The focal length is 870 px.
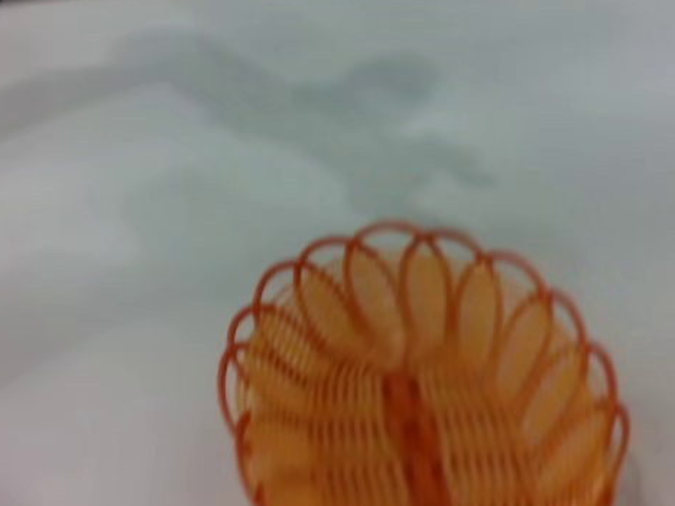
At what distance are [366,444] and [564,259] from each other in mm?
145

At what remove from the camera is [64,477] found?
314mm

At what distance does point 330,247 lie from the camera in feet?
1.29

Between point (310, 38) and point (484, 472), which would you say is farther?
point (310, 38)

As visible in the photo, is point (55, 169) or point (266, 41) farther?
point (266, 41)

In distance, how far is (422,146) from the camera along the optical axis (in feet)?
1.57

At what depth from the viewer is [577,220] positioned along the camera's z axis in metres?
0.42

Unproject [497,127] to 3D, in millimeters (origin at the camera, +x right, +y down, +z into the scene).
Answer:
(91, -71, 493)

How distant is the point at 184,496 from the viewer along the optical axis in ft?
1.00

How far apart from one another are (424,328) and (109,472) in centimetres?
13.3

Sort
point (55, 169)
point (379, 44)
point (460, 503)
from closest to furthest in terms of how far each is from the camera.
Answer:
point (460, 503), point (55, 169), point (379, 44)

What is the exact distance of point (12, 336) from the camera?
0.37 m

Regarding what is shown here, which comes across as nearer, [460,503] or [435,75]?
[460,503]

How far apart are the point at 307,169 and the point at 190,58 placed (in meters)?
0.15

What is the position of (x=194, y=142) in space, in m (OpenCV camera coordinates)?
(-0.079, -0.061, 0.486)

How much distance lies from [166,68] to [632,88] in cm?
28.8

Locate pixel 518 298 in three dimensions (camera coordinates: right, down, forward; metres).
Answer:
(0.074, 0.019, 0.359)

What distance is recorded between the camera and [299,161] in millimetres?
469

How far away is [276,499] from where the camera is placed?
0.29 metres

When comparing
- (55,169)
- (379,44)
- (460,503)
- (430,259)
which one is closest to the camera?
(460,503)

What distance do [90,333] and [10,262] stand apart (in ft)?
0.22

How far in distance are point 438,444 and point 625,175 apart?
213 millimetres

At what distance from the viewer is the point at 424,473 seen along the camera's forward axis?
0.30 m
